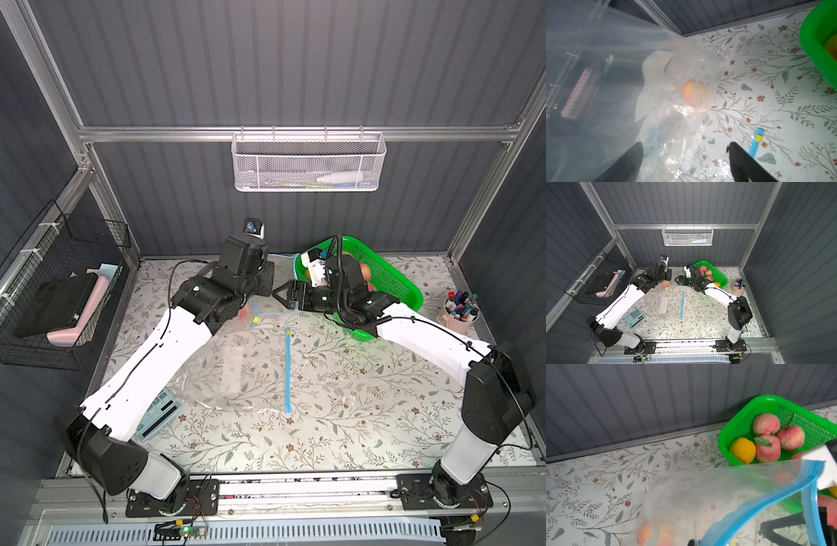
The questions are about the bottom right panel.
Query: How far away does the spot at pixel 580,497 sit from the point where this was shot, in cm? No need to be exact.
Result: 48 centimeters
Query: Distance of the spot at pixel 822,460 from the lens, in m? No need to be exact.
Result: 0.12 meters
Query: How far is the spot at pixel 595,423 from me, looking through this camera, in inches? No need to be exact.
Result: 20 inches
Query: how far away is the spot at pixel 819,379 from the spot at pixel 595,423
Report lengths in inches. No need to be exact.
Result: 28 inches
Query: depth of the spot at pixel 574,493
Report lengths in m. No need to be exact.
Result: 0.49 meters
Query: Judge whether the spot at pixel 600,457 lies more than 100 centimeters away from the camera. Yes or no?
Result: no
